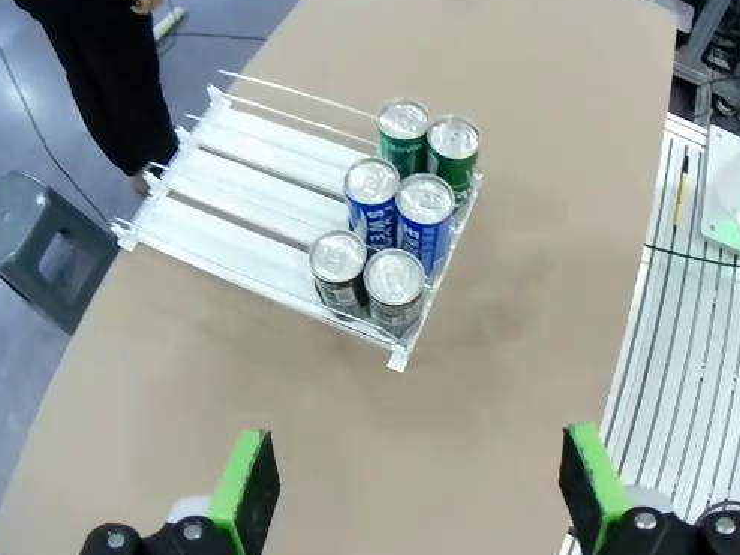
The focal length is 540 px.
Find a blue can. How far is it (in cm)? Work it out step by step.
Location: (373, 182)
Edge pixels: (348, 204), (394, 204)
Size in pixels = 394 - 348 = 46 px
Actual size ≈ 4.2 cm
Distance from the camera = focal length × actual size / size in pixels = 540 × 4.2 / 46 = 49.3 cm
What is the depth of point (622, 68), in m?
0.752
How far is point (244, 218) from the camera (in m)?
0.615
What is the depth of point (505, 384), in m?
0.556
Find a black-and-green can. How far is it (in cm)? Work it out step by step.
Location: (403, 119)
Edge pixels: (381, 139), (426, 139)
Size in pixels = 426 - 381 = 45 px
Actual size ≈ 4.3 cm
Distance from the camera = focal length × actual size / size in pixels = 540 × 4.3 / 45 = 51.6 cm
